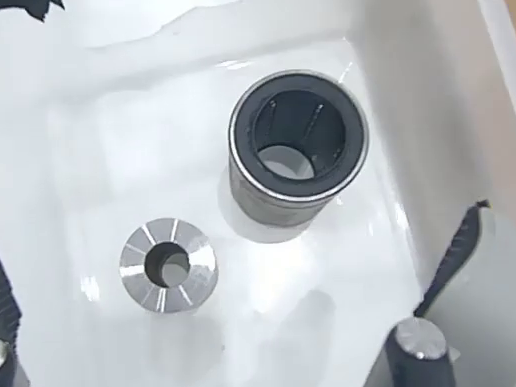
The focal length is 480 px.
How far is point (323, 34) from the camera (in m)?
0.25
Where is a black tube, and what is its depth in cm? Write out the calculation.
Location: (287, 196)
Edge pixels: (243, 96), (335, 195)
Size in pixels = √((335 - 243)² + (195 - 96)²) = 135 px
True size ≈ 5.0 cm
Depth = focal length × true size / size in pixels = 480 × 5.0 / 135 = 17.8 cm
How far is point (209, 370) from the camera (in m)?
0.23
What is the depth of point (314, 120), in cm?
19.8
